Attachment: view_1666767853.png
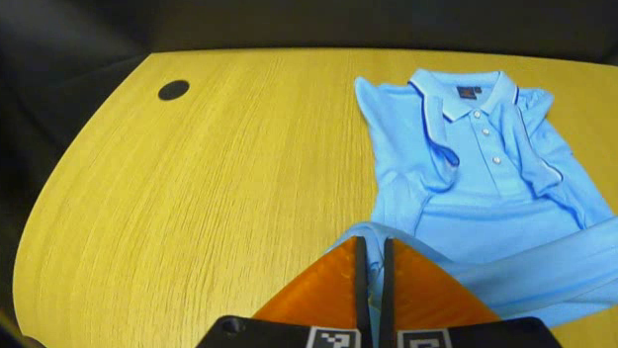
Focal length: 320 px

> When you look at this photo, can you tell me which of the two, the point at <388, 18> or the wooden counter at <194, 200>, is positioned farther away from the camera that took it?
The point at <388, 18>.
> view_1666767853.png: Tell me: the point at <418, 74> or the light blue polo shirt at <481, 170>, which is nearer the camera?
The light blue polo shirt at <481, 170>.
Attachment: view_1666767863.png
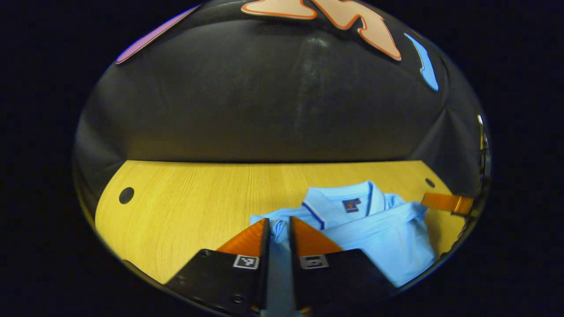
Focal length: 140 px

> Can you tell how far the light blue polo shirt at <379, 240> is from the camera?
0.131 m.
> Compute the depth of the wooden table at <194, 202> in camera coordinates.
0.185 m.
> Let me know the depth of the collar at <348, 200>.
0.204 m.
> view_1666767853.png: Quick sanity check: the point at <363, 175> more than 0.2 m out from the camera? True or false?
True.
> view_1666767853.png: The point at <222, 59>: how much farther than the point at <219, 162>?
0.150 m.
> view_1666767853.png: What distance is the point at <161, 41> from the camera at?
0.504 m.
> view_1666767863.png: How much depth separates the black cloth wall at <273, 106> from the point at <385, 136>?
0.069 m.
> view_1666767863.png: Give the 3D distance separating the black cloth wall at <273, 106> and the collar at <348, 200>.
0.207 m.
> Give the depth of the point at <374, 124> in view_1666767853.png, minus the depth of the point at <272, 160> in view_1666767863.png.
0.054 m.
